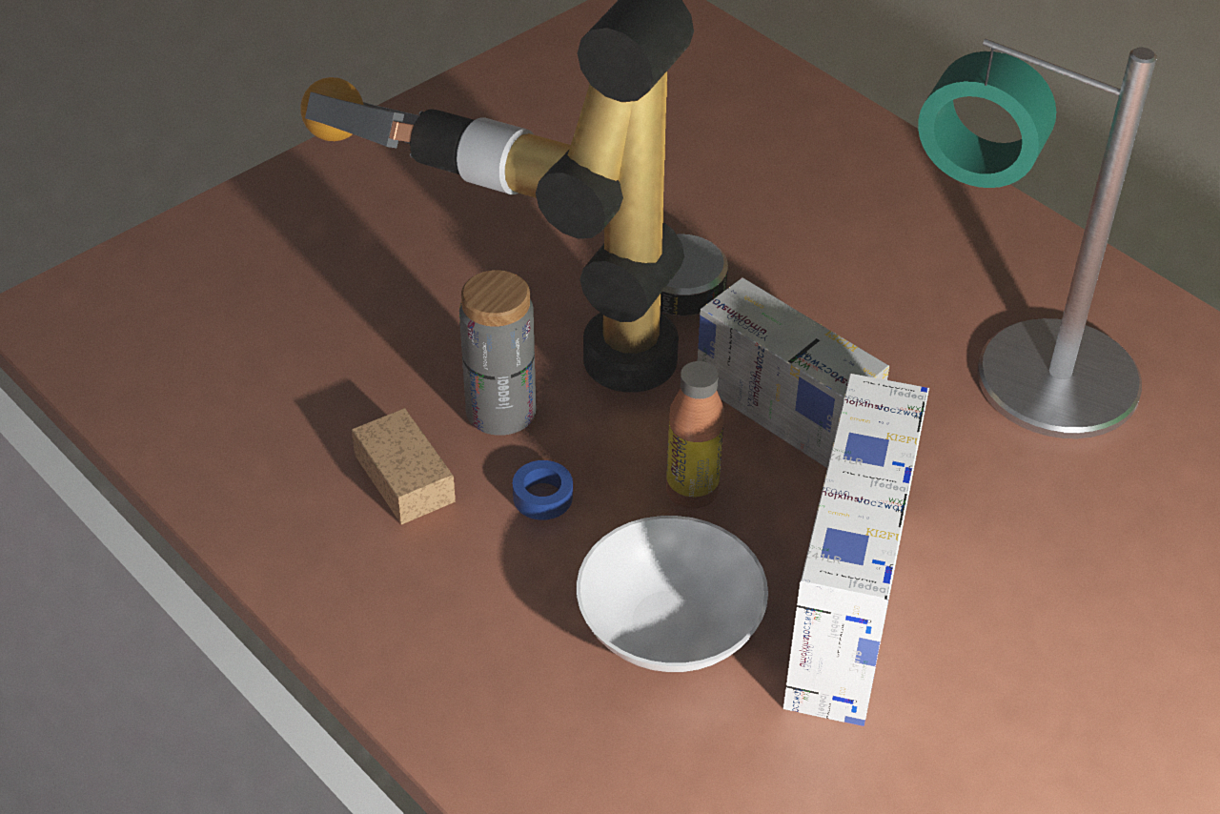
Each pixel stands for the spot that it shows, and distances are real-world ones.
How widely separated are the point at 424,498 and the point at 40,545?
375 mm

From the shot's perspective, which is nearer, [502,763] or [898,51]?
[502,763]

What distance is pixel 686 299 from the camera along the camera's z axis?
170.0 cm

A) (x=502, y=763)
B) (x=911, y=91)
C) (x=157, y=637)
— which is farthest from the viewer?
(x=911, y=91)

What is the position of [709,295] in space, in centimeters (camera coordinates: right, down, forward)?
(9.2, -10.3, 170.7)

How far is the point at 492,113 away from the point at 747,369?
503 millimetres

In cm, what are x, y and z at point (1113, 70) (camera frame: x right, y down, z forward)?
(91.7, -61.3, 334.7)

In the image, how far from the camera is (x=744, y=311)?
1.590 meters

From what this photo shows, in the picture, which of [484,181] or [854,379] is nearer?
[854,379]

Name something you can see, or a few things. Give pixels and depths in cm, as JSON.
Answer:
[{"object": "box", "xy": [854, 550], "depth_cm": 132.2}]

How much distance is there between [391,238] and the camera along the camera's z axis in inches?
70.61

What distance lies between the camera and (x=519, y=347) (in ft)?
5.045

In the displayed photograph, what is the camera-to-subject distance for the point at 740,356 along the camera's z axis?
158.9 cm

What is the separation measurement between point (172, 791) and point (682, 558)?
0.443 metres

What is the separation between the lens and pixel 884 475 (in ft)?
4.504

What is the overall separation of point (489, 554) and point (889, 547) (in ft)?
1.176

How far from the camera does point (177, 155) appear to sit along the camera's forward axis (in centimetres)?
314.7

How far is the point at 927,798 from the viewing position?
1.360m
